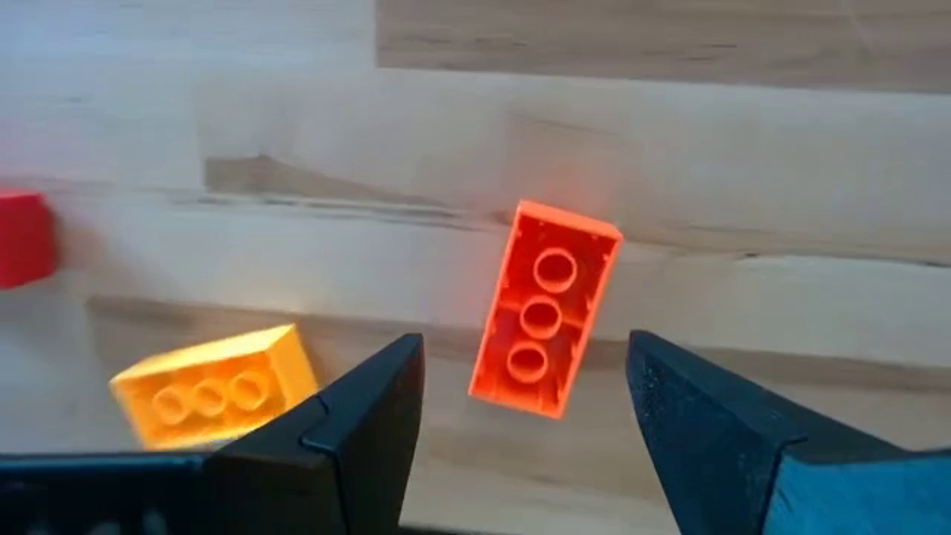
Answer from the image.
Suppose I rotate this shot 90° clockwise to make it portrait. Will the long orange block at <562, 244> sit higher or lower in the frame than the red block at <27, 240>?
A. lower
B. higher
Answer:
A. lower
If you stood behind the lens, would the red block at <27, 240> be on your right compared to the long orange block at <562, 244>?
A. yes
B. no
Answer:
B. no
